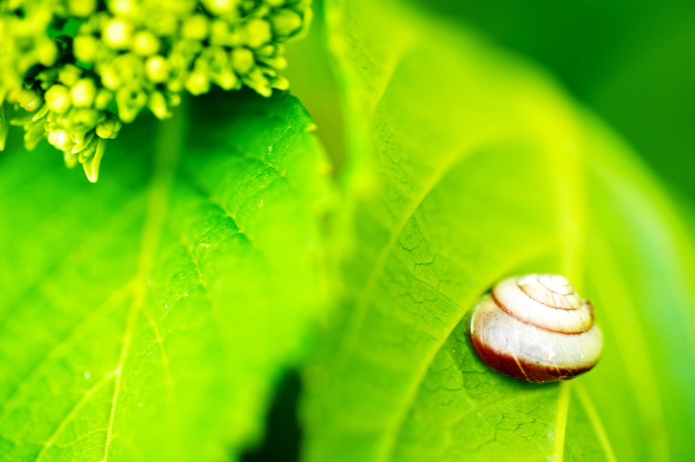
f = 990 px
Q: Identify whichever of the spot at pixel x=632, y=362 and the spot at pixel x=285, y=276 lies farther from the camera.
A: The spot at pixel x=632, y=362.
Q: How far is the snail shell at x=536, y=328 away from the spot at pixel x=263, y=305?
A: 3.4 cm.
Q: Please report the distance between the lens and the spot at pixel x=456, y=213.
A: 12.5 cm.
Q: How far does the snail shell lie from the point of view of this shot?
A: 12.1 cm.
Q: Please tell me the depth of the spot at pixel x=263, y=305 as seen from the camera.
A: 11.5 cm.
